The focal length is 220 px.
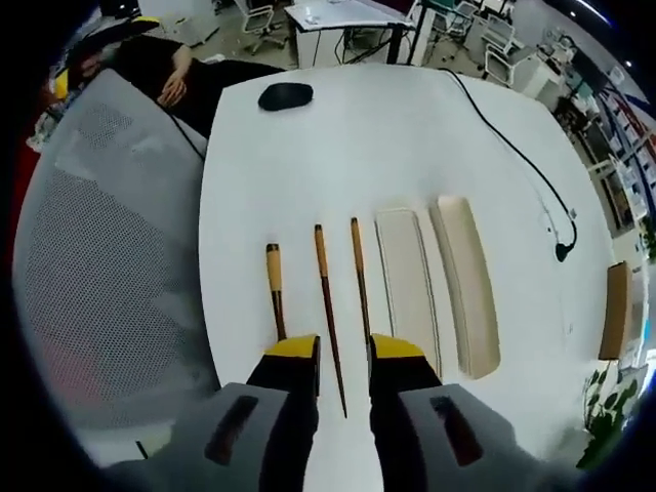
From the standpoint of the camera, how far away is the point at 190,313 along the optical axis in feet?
0.764

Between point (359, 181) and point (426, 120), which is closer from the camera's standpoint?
point (359, 181)

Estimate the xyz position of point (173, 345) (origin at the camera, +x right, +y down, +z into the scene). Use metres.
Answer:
(-0.207, 0.134, 0.189)

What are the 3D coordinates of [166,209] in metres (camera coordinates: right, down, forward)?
(-0.251, -0.044, 0.241)

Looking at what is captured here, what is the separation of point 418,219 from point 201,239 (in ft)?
0.944

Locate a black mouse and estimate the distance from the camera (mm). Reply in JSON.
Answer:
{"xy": [285, 95], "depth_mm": 311}

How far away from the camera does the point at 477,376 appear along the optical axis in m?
0.183

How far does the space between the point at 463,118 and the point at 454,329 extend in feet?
1.307

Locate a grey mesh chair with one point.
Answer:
(103, 256)

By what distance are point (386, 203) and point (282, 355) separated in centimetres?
22.8

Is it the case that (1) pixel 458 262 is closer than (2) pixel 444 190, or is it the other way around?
(1) pixel 458 262

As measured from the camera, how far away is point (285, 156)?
29.2cm

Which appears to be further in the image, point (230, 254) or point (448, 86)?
point (448, 86)

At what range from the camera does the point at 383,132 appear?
0.312m

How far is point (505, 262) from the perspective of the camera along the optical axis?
0.250m

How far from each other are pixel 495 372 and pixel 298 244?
0.326 metres

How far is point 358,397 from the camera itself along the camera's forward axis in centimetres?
19.8

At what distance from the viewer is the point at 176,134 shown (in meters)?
0.246

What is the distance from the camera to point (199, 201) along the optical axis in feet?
0.973
